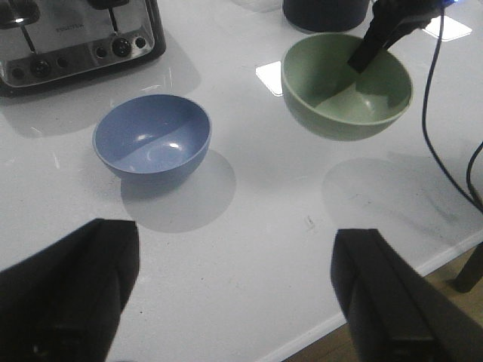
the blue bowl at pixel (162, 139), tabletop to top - 2.3 in.
